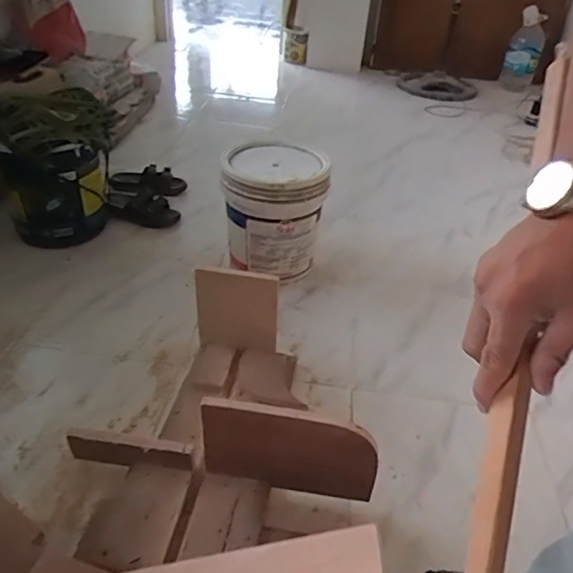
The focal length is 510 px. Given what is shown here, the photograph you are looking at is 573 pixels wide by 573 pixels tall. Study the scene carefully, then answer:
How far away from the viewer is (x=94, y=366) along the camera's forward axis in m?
1.146

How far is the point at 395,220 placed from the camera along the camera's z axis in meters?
1.811

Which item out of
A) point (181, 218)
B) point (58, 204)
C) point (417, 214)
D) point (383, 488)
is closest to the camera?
point (383, 488)

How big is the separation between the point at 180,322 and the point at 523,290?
1.062 meters

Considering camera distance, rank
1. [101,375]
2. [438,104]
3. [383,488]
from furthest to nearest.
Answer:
[438,104] → [101,375] → [383,488]

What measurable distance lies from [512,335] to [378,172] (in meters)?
1.863

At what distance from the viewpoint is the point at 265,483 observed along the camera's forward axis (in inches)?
37.16

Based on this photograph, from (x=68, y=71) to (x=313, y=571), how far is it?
6.258 feet

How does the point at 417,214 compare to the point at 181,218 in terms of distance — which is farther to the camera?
the point at 417,214

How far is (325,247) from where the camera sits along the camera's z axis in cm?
160.8

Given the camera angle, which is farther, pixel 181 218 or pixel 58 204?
pixel 181 218

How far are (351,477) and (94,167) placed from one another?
3.540ft

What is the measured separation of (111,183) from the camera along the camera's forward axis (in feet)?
5.495

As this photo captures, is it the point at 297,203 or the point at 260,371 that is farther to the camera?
the point at 297,203

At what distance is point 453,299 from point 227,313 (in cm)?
69.3

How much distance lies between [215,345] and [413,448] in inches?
19.10

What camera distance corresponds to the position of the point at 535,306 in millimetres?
335

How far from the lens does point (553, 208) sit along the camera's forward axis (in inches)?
13.50

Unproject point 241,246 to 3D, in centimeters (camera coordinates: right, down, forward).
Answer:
(-12.3, -10.9, 139.0)

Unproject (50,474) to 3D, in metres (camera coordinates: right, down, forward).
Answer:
(-0.436, 0.347, 0.941)

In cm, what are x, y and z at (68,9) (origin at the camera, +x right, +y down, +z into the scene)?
(-103.8, -132.4, 242.9)

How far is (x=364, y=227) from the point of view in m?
1.740

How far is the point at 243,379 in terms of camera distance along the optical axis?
1.137m
